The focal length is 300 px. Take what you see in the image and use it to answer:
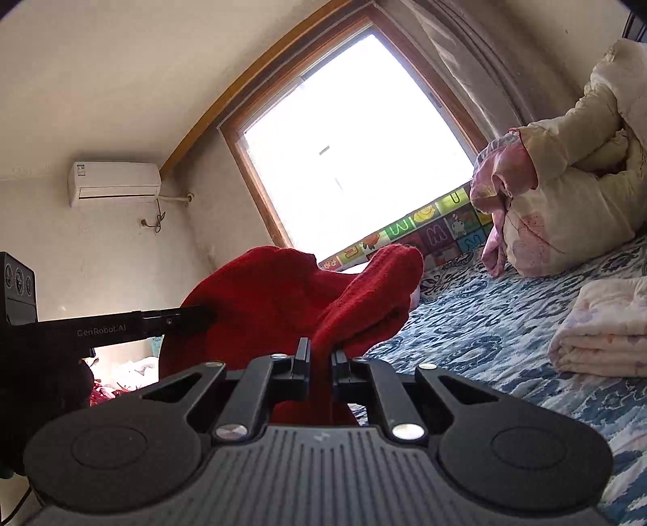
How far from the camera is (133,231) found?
79.94 inches

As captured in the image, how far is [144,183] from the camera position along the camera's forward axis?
2.121 metres

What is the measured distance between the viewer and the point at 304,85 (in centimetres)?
196.3

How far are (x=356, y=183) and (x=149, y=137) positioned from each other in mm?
1724

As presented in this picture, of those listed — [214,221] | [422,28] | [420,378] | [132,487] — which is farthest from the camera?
[214,221]

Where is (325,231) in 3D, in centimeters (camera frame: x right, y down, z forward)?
(4.1, -29.2, 205.9)

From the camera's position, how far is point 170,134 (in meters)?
2.143

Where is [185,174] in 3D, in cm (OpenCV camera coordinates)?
(-127.9, -94.7, 256.9)

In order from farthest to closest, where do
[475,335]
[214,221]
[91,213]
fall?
[214,221], [91,213], [475,335]

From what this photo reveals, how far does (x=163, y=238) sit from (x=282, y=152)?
120.3 centimetres

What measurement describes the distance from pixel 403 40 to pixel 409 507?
7.177 ft

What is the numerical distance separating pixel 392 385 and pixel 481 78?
183.4 cm

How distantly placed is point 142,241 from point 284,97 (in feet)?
5.182

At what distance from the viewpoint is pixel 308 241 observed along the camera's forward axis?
6.986ft

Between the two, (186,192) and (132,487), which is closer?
(132,487)

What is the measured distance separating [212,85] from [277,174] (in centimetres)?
92.2

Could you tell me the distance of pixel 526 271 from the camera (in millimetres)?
765

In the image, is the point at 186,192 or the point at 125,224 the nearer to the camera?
the point at 125,224

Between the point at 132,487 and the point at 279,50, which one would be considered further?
the point at 279,50

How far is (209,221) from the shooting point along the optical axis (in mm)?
2496

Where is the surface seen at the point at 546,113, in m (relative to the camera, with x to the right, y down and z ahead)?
(1.268, -0.890, 1.135)

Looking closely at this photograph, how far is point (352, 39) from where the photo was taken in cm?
170.0

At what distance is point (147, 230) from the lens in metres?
2.157
